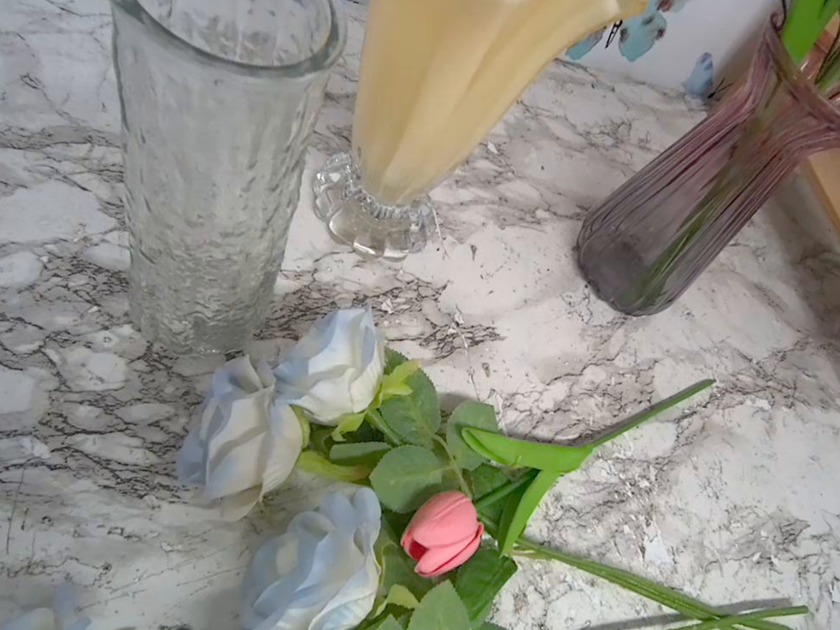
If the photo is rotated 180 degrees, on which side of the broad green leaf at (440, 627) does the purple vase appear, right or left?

left

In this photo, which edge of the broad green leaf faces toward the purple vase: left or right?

right

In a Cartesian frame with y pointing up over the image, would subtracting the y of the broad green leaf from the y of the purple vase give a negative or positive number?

positive

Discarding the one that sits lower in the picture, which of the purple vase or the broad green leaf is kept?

the purple vase

